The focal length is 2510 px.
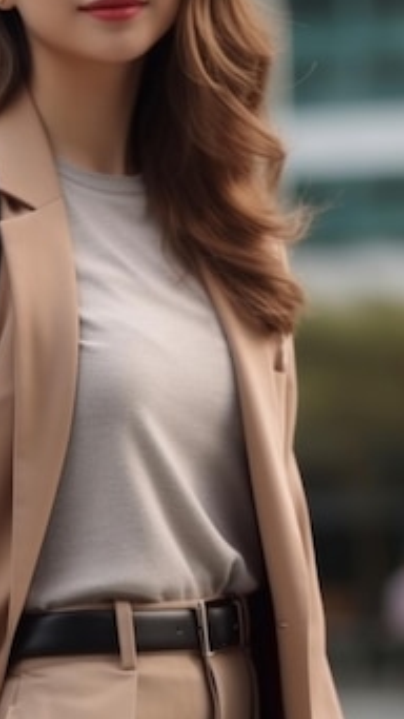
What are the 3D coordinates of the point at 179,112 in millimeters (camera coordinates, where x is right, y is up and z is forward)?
(-26, 287, 2906)

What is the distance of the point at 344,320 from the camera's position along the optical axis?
35.2 m

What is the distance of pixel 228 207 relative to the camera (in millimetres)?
2910

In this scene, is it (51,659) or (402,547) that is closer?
(51,659)

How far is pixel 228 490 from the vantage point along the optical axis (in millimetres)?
2750

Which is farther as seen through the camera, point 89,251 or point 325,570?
point 325,570

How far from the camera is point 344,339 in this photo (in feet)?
113

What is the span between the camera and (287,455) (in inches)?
113

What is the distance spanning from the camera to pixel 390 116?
39.2 m

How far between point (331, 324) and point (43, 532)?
32.5m

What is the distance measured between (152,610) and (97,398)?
23cm

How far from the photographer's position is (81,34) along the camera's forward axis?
9.08 feet

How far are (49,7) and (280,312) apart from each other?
17.2 inches

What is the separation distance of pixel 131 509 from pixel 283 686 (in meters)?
0.27

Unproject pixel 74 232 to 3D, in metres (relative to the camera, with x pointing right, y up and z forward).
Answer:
(-0.14, 0.14, 2.76)

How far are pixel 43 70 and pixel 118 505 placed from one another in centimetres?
54

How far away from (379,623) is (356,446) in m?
3.26

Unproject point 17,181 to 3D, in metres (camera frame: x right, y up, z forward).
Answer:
(-0.20, 0.19, 2.71)

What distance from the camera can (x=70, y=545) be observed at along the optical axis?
2.60 meters

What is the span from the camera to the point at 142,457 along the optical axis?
8.66ft

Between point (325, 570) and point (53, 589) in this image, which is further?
point (325, 570)
